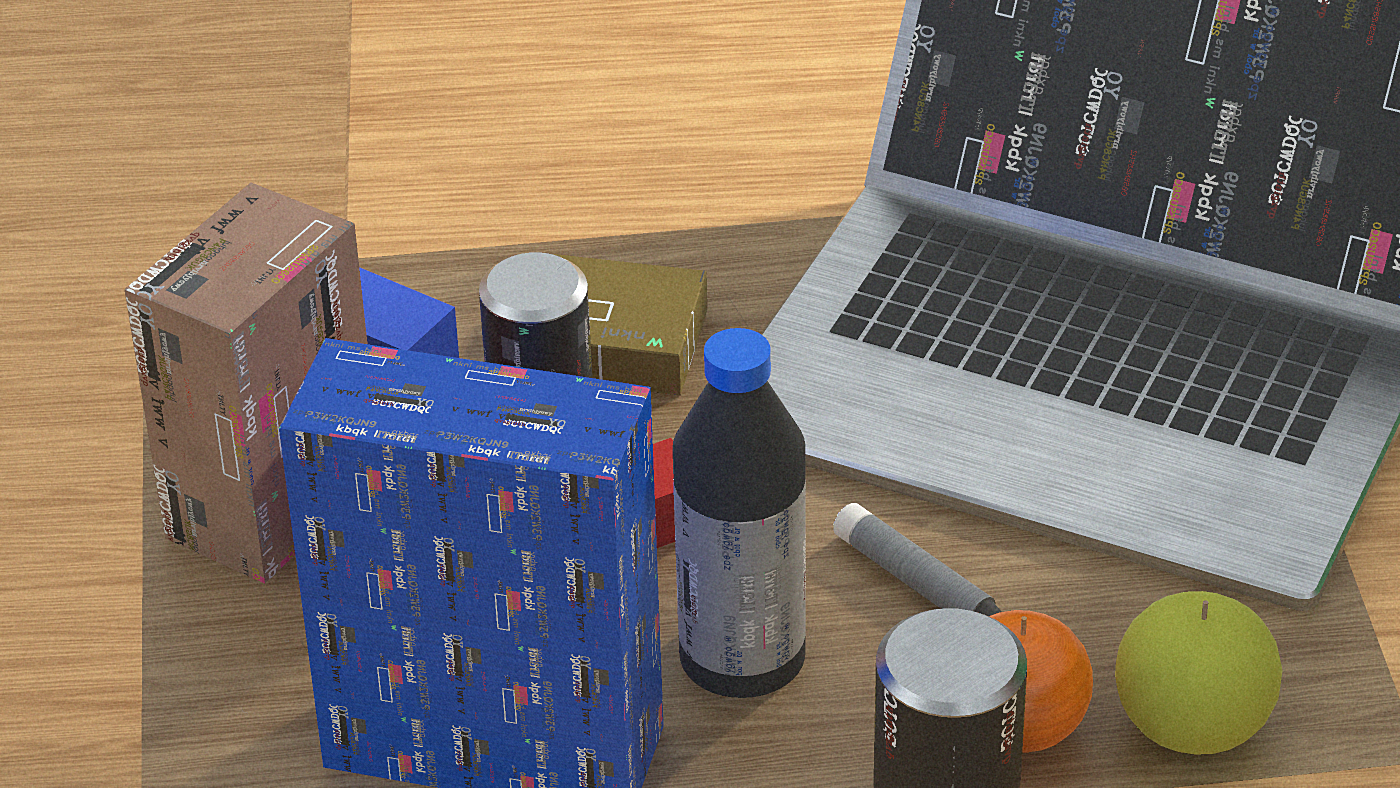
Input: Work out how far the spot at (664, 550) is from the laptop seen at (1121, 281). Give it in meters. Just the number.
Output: 0.31
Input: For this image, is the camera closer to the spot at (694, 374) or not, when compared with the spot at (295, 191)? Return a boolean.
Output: true
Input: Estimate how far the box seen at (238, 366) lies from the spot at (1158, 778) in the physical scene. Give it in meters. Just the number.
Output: 0.47
